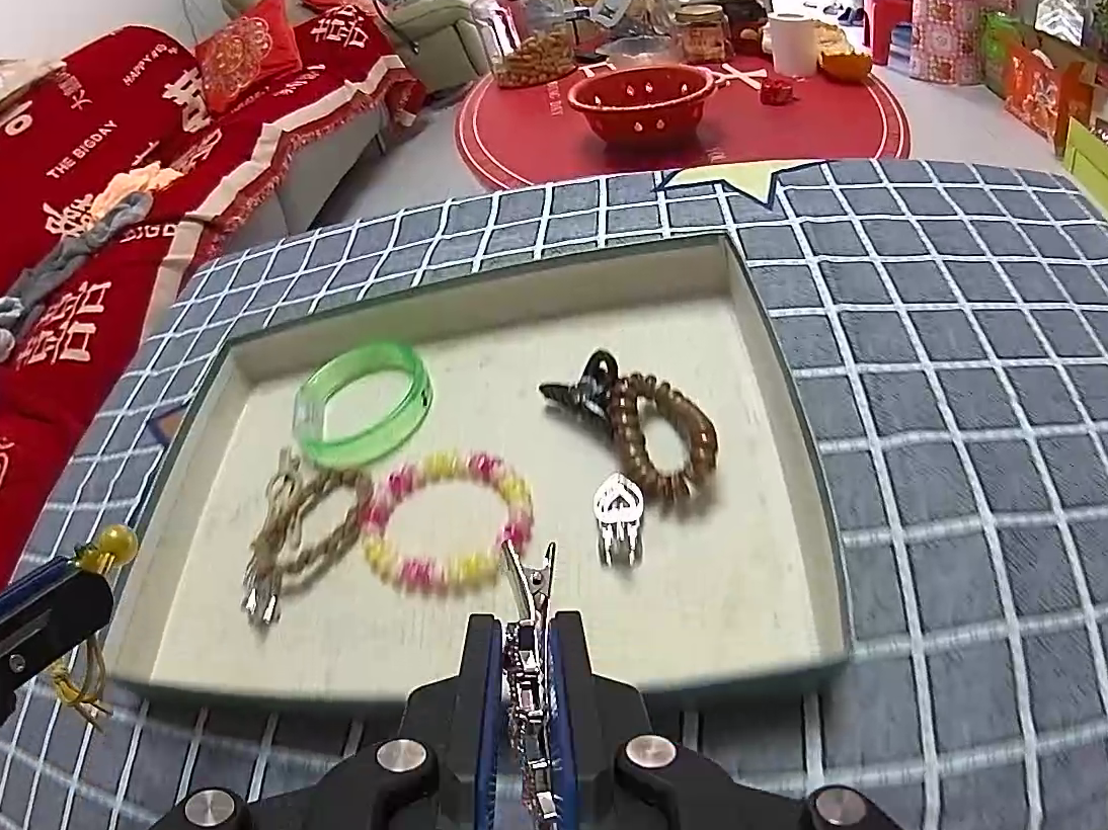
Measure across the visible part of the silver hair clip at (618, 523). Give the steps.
Actual size ~ 3.4 cm
Edge pixels: (618, 473), (618, 561)
Apparent size = 561 - 473 = 88 px
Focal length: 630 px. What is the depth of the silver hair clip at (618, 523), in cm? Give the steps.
Depth = focal length * actual size / apparent size = 630 * 3.4 / 88 = 24.3 cm
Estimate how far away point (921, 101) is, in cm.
149.4
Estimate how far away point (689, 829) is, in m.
0.06
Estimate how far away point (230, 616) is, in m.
0.25
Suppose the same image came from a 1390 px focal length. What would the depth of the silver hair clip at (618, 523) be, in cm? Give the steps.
Depth = focal length * actual size / apparent size = 1390 * 3.4 / 88 = 53.7 cm
